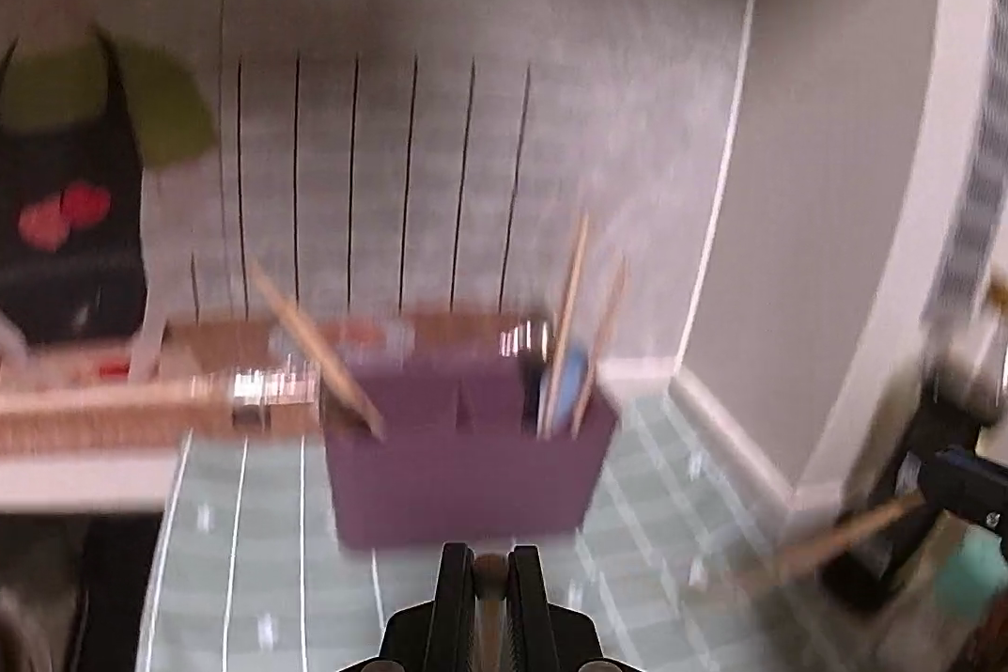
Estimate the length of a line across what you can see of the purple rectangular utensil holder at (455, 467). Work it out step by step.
True size ≈ 17.8 cm
Edges: (327, 460), (610, 440)
Size in the image = √((610 - 327)² + (460 - 440)²) = 284 px
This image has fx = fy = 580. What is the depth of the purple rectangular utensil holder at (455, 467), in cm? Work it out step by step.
Distance = focal length · true size / size in the image = 580 · 17.8 / 284 = 36.4 cm
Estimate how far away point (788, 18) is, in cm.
32.2
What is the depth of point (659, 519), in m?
0.437
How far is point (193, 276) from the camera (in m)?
0.389
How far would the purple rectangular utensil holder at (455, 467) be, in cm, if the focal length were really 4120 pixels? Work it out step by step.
Distance = focal length · true size / size in the image = 4120 · 17.8 / 284 = 258.2 cm
